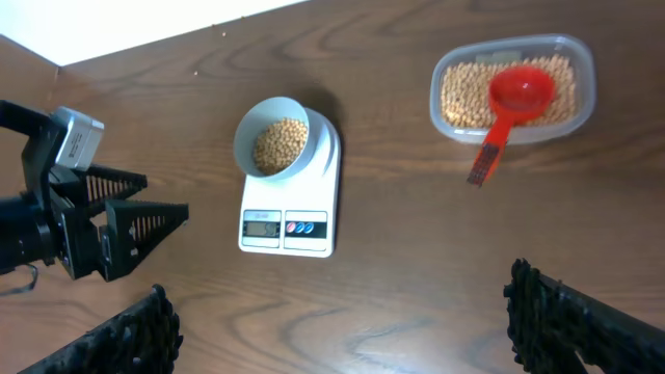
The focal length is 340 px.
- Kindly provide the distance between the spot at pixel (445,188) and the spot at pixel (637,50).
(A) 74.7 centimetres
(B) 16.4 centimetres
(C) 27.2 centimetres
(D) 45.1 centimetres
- (C)
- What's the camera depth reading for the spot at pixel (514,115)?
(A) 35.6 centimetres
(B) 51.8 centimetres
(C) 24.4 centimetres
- (A)
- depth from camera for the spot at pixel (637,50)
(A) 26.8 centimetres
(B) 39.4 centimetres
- (B)
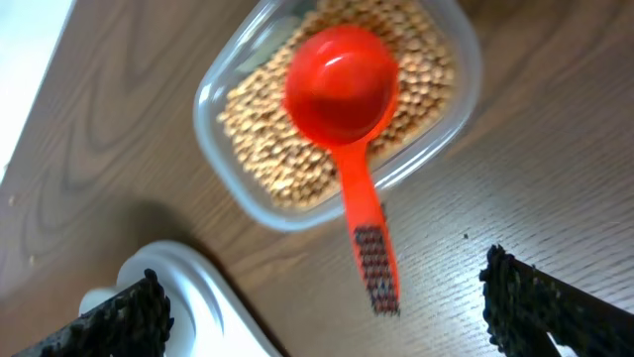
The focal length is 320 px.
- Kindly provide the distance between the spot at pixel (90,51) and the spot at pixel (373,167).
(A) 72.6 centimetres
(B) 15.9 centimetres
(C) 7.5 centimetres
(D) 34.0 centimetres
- (D)
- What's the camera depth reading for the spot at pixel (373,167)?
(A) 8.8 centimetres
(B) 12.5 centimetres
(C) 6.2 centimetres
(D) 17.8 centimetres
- (D)
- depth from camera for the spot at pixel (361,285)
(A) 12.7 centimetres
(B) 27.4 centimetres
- (B)
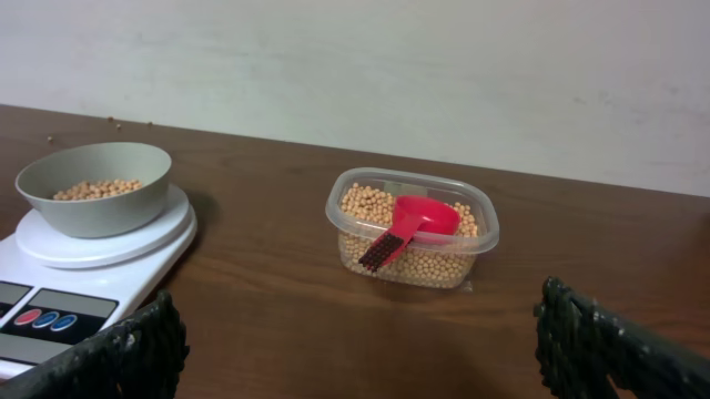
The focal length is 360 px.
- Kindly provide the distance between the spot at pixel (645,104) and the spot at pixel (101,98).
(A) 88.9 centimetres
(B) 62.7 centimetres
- (A)
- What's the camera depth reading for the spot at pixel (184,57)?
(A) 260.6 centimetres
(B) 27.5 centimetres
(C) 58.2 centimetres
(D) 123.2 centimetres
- (C)
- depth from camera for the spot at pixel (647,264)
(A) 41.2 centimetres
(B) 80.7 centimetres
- (A)
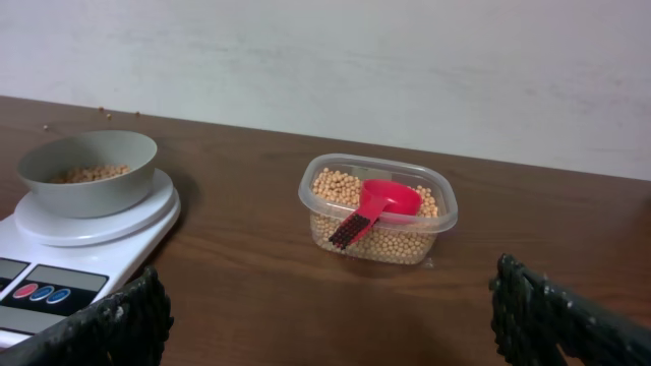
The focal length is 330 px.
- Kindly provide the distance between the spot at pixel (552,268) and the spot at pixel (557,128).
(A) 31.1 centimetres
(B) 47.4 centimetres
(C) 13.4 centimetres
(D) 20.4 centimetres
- (A)
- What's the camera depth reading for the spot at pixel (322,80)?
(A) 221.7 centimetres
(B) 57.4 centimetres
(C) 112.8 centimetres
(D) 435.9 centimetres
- (B)
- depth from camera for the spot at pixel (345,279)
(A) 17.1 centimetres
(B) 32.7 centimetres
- (B)
